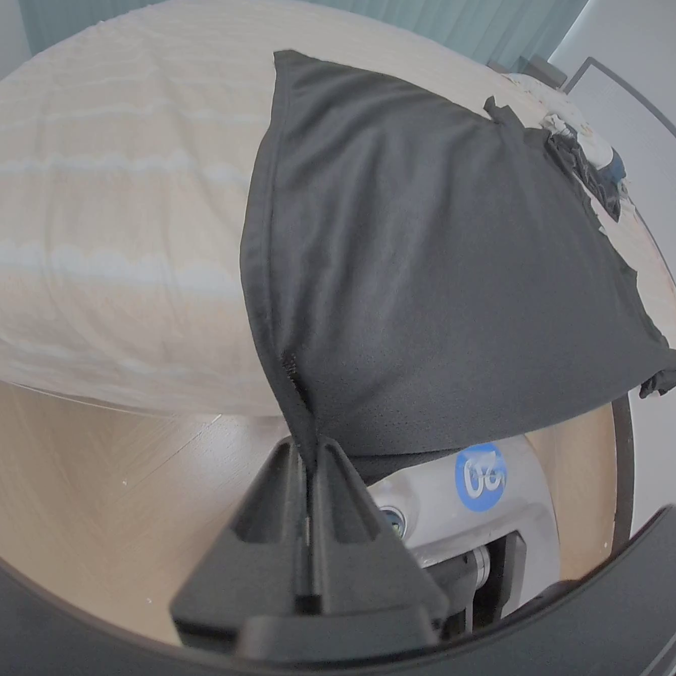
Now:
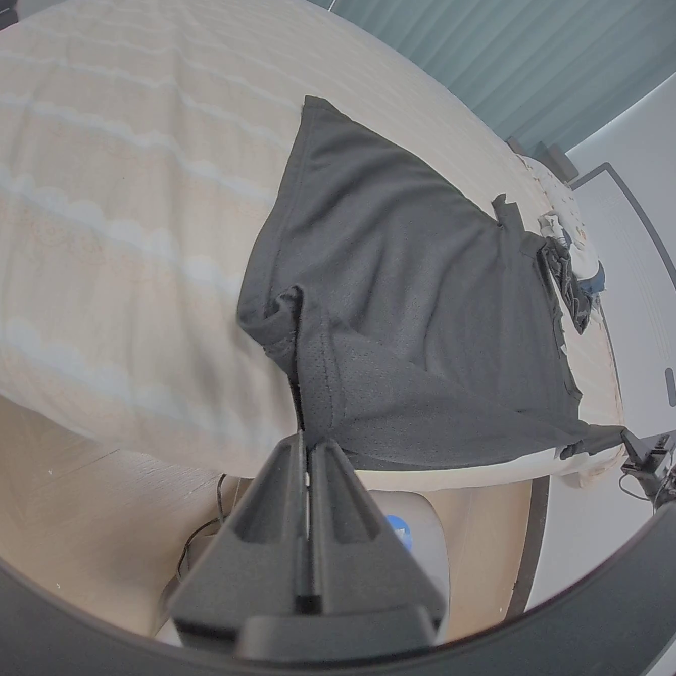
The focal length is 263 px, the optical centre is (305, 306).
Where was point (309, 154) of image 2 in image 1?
[290, 87]
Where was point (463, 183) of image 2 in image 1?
[448, 95]
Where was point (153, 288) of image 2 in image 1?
[180, 190]
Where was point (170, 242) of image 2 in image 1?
[188, 159]
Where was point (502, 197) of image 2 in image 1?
[492, 100]
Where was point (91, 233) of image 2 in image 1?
[119, 170]
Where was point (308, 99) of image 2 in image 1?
[277, 53]
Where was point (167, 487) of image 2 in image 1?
[244, 470]
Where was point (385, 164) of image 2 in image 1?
[363, 85]
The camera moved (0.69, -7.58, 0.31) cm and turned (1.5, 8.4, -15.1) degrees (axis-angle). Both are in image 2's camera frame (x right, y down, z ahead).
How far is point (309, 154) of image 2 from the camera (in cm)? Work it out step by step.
Match in image 1: (290, 87)
Lens distortion: too large to triangulate
Depth ≈ 22.0 cm
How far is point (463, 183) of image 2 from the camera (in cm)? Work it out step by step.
Match in image 1: (448, 95)
Lens distortion: too large to triangulate
Depth ≈ 39.6 cm
